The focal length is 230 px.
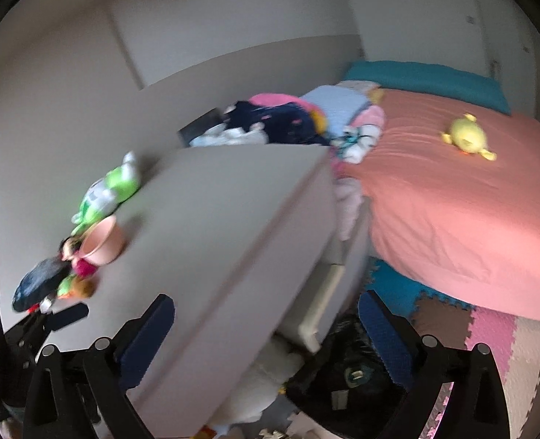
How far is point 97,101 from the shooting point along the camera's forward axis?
15.12 inches

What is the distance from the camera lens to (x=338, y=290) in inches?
21.39

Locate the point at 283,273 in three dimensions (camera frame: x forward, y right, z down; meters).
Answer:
(0.299, 0.018, 0.073)

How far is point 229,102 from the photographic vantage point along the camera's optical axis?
0.719m

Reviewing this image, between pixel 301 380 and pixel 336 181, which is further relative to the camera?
pixel 336 181

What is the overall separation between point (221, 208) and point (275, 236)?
0.085 m

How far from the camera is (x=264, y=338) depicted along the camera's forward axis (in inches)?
11.95

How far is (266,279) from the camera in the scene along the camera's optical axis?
26.8cm

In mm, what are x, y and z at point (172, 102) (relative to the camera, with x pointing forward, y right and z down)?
(559, -286, -352)

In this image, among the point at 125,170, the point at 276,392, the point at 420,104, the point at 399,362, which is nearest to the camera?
the point at 399,362

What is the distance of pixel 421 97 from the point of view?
1.085 metres

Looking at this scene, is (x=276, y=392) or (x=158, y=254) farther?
(x=276, y=392)

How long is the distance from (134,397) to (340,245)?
47.2 centimetres

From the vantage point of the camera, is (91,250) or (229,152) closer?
(91,250)

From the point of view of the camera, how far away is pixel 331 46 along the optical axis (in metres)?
1.214

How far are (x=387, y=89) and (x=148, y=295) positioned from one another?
1.788 metres

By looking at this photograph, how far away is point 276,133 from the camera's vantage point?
556mm

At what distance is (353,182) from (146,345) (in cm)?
68.4

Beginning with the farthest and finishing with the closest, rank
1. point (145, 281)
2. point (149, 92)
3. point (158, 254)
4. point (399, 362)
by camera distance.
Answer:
point (149, 92)
point (158, 254)
point (145, 281)
point (399, 362)

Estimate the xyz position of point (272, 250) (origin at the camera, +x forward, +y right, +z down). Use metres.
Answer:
(0.266, 0.003, 0.037)

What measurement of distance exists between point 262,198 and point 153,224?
0.600 feet

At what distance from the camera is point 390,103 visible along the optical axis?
1.062 metres

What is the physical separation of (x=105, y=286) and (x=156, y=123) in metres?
0.476
